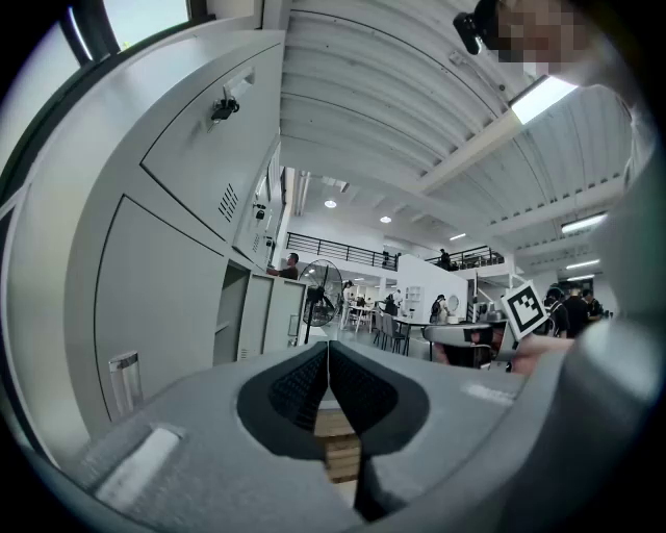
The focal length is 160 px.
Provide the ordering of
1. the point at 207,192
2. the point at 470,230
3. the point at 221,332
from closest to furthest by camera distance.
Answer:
the point at 207,192, the point at 221,332, the point at 470,230

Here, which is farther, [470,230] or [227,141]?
[470,230]

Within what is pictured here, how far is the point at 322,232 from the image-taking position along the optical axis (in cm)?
574.6

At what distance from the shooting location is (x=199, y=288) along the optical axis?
0.228m

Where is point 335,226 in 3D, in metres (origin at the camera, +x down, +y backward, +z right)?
(-1.379, -5.763, 0.195)

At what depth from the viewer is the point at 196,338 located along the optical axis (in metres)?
0.218

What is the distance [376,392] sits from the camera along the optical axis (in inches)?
2.40

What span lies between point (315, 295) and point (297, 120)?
1893 millimetres

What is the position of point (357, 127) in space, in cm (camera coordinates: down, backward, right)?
(-133.3, -124.6, 26.6)

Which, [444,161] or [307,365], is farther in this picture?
[444,161]

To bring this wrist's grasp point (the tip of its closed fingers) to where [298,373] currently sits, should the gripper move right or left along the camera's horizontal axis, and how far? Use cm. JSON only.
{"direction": "left", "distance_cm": 2.4}

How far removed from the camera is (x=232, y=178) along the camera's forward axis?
0.268m

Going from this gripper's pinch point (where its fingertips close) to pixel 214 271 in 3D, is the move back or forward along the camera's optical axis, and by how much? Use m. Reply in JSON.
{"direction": "forward", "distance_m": 0.171}

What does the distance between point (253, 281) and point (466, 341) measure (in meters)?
0.652

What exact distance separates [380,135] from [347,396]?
1.890 meters

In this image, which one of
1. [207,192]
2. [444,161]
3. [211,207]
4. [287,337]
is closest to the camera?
[207,192]

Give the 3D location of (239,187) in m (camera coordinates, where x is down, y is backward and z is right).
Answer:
(-0.175, -0.315, -0.210)

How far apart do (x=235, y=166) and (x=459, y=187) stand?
98.37 inches

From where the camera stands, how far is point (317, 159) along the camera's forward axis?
1485 mm

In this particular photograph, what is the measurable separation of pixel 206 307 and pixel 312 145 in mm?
1857

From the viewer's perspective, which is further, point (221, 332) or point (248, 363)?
point (221, 332)

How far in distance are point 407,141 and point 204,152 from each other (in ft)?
5.963

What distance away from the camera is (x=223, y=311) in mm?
536

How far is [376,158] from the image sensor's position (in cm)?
158.7

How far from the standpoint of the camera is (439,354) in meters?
0.231

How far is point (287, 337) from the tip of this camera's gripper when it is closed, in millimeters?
628

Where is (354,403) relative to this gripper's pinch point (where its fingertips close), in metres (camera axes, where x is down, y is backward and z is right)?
(0.028, 0.037, 0.006)
